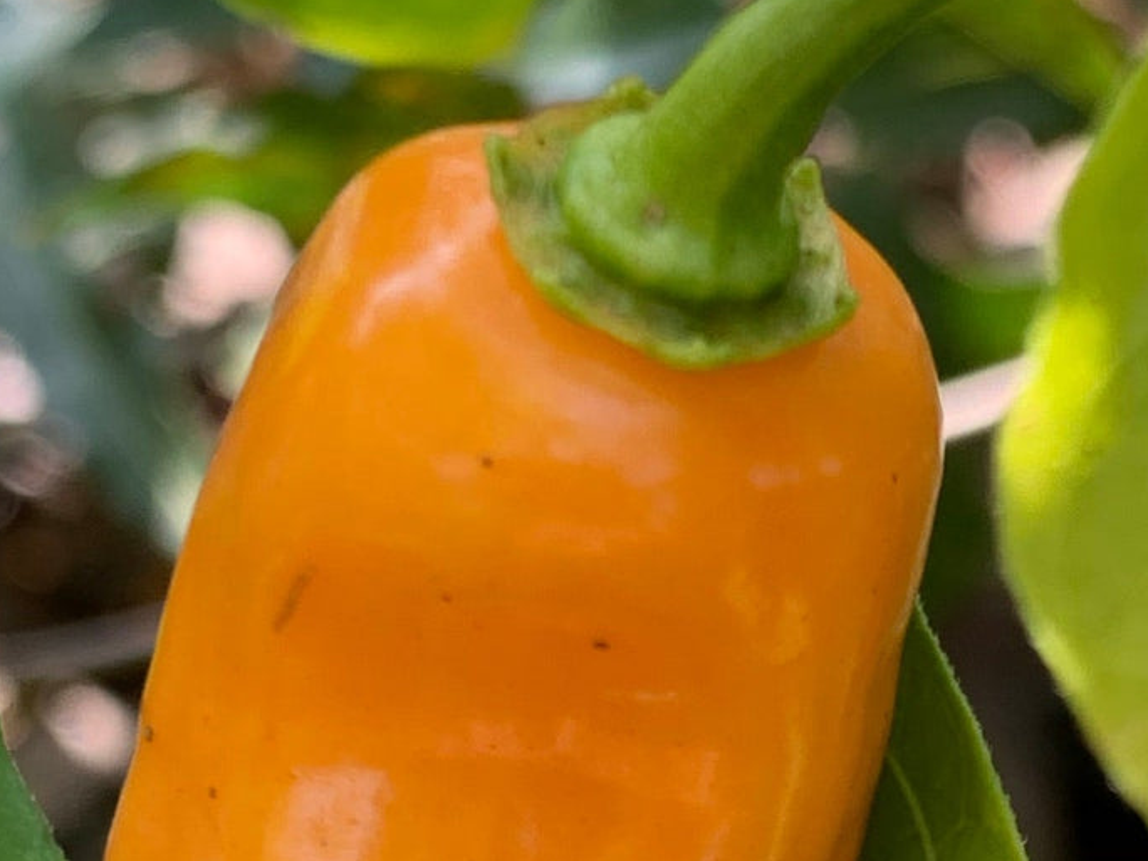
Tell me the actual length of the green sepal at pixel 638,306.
Best guess, 0.013 m.

